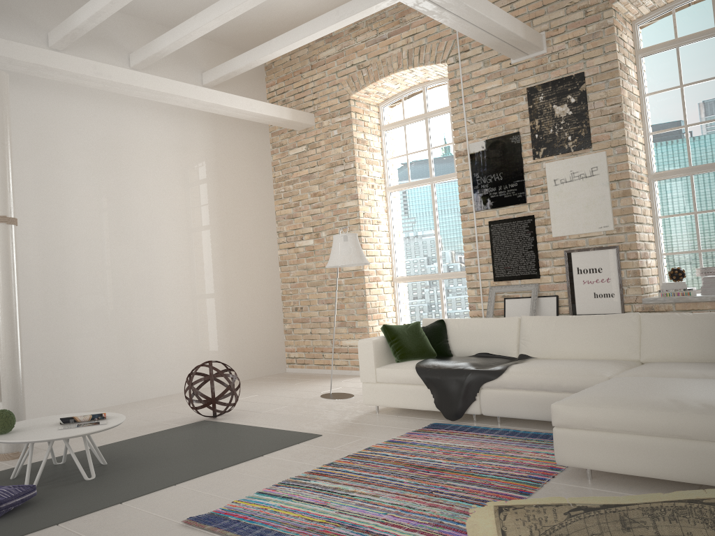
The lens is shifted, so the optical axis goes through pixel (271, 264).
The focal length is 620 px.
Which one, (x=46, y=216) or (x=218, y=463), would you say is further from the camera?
(x=46, y=216)

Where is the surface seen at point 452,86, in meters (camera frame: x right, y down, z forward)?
(2.12, -2.10, 7.30)

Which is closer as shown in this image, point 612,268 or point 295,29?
point 612,268

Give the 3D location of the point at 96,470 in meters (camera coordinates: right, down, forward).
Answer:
(-1.21, 1.42, 4.30)

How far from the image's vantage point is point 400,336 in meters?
5.67

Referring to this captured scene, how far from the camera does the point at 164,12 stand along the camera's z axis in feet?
25.7

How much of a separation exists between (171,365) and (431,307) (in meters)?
3.49

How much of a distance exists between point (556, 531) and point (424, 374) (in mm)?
2729

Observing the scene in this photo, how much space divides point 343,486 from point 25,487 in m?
1.84

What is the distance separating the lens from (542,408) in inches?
178

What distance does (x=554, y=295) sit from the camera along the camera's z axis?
255 inches

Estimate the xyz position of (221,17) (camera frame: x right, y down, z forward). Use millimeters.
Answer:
(-528, -2610, 6575)

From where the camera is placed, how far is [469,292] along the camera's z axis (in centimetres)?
717

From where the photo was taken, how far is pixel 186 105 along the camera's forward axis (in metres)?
7.51

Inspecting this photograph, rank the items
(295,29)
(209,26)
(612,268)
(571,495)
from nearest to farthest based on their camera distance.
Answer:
(571,495), (612,268), (209,26), (295,29)

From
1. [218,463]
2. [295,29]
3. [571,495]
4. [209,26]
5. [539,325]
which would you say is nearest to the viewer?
[571,495]

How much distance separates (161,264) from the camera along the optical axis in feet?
25.7

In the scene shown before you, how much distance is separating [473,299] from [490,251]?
0.58 metres

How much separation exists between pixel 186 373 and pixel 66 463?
3430 mm

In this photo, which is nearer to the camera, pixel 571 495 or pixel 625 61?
pixel 571 495

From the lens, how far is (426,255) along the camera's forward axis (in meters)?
8.35

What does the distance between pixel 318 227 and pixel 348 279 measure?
900 millimetres

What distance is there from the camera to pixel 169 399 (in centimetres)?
735
